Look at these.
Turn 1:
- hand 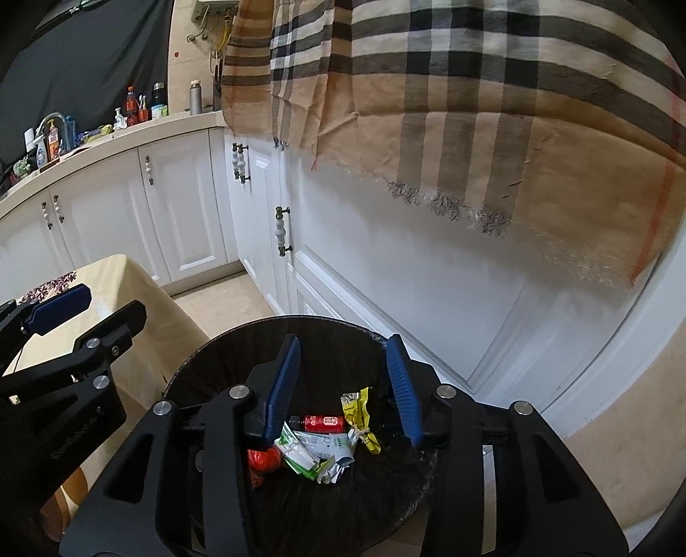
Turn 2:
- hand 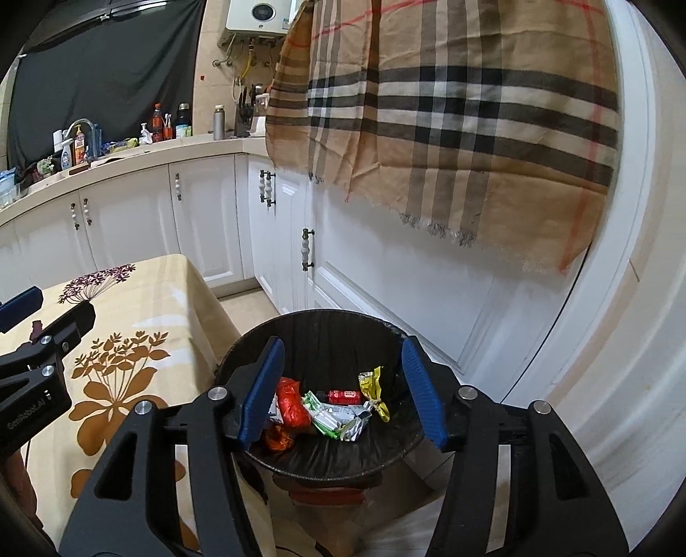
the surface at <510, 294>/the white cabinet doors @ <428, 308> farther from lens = white cabinet doors @ <428, 308>
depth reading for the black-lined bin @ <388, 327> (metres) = 0.39
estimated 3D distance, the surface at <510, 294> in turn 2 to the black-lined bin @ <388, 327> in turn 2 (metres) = 0.18
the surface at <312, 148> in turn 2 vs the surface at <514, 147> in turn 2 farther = surface at <312, 148> in turn 2
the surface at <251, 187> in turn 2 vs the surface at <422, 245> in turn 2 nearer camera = surface at <422, 245> in turn 2
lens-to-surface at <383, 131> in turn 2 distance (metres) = 0.32
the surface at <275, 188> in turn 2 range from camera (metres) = 0.81
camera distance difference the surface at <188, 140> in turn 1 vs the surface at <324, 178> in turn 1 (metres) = 0.39
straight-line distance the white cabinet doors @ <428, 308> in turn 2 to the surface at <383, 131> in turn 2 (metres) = 0.28
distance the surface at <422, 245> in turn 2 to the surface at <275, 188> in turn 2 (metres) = 0.60
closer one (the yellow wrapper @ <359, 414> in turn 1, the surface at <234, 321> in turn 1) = yellow wrapper @ <359, 414> in turn 1
